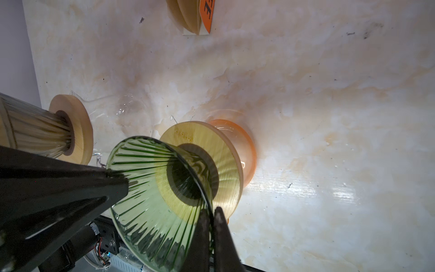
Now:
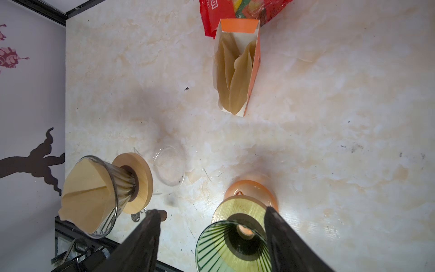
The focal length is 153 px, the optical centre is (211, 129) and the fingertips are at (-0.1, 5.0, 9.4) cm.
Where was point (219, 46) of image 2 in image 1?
out of view
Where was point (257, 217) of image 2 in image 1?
[203, 142]
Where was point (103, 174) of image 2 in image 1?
out of view
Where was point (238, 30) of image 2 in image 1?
out of view
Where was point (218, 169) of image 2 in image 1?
[188, 112]
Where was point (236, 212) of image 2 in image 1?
[178, 144]
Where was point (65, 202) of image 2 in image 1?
out of view
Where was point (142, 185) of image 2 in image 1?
[77, 130]
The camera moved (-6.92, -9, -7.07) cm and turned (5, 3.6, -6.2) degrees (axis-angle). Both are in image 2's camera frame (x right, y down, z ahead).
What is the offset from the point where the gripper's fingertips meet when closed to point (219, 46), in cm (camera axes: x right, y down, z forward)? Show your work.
Same point in image 1: out of view, so can't triangulate
Estimated depth: about 21.8 cm
Right of the camera: about 1.1 cm
Down from the camera: about -11.1 cm
From the fingertips = (right, down, depth) - fingertips = (1.1, -11.1, 21.8) - (-0.1, 5.0, 9.4) = (1.2, -16.1, 12.4) cm
Is that point where the fingertips would close? no
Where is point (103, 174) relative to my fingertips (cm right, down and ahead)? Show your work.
Same point in image 1: out of view, so can't triangulate
Estimated depth: about 20.0 cm
Right of the camera: about -14.2 cm
Down from the camera: about 5.6 cm
From the fingertips = (right, down, depth) - fingertips = (-14.2, 5.6, 20.0) - (-0.1, 5.0, 9.4) = (-14.1, 0.6, 10.6) cm
Is that point where the fingertips would close? no
